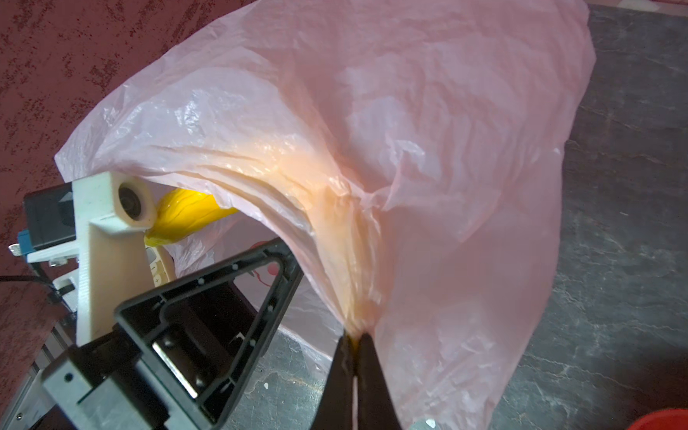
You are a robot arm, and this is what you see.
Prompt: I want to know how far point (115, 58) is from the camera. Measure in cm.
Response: 38.8

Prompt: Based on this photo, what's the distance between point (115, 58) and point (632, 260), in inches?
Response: 26.7

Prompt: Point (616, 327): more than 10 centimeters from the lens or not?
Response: Yep.

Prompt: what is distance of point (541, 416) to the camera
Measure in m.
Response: 0.241

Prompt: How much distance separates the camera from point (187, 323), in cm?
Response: 12.6

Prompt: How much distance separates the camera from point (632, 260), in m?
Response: 0.241

